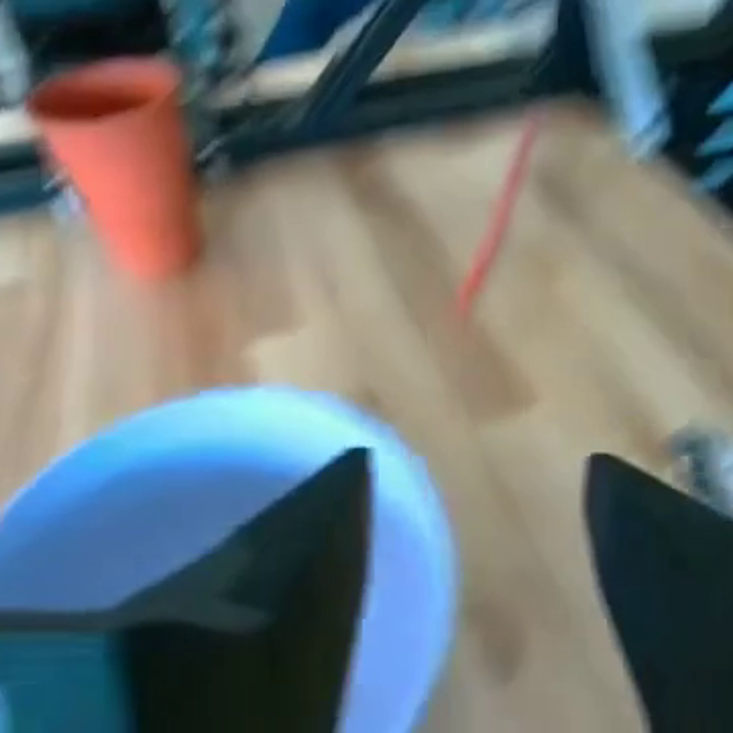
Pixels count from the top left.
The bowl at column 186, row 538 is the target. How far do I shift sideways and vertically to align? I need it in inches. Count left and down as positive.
[4.2, 3.7]
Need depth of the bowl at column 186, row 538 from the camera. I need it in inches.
10.1
